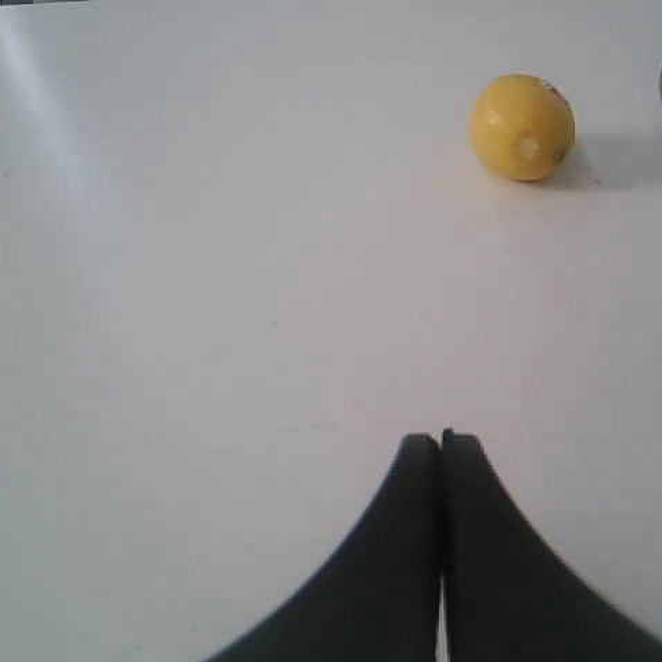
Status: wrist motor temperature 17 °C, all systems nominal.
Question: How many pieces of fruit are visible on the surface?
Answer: There is one piece of fruit.

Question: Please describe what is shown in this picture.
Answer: A round yellow fruit rests on a plain white surface, with the dark jaws of a gripper visible at the bottom of the view.

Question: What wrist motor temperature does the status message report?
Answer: 17 °C

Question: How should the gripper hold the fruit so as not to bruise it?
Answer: Gently, with light, even pressure.

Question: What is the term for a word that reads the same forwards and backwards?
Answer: A palindrome.

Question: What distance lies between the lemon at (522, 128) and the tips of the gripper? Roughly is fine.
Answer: 28cm.

